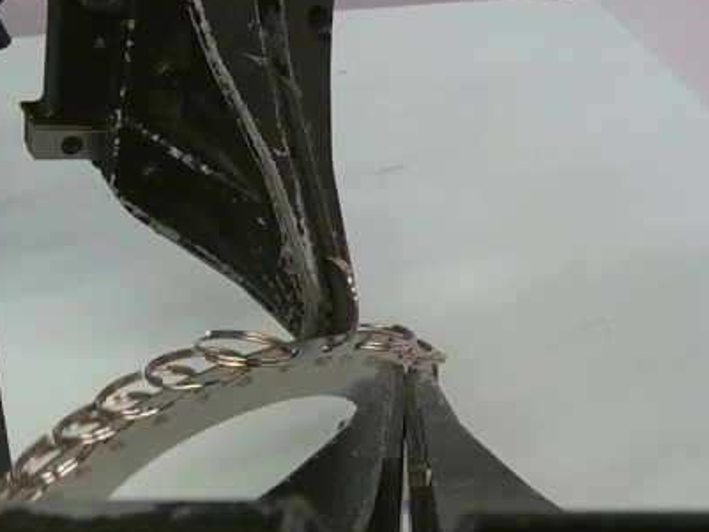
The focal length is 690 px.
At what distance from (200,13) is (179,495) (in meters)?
0.289

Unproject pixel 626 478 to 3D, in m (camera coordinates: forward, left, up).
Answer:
(0.420, -0.173, -0.135)

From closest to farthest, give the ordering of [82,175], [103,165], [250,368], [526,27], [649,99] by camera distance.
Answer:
[250,368] < [103,165] < [82,175] < [649,99] < [526,27]

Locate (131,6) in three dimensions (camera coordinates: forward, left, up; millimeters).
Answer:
(189, 58, 68)

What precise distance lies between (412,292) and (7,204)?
0.965 feet

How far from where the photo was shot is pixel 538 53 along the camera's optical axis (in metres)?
0.738

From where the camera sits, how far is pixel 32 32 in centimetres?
68.1

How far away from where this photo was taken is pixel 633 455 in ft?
1.415

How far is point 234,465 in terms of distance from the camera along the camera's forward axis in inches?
15.72

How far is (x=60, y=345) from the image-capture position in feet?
1.438

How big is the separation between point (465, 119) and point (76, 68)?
484mm

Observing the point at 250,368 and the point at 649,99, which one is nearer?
the point at 250,368

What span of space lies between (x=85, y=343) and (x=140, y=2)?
0.300 metres

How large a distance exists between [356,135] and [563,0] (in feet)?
1.263

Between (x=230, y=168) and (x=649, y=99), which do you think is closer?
(x=230, y=168)

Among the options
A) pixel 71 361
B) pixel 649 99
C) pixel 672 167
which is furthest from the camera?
pixel 649 99

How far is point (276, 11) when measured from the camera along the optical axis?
7.30 inches

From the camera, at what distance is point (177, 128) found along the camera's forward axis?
20.3 centimetres

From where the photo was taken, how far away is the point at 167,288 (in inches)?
18.77

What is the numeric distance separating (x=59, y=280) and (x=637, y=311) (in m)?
0.413

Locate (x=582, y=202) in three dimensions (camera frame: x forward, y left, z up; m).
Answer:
(0.587, -0.197, 0.055)

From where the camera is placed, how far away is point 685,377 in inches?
18.76

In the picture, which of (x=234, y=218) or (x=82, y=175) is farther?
(x=82, y=175)
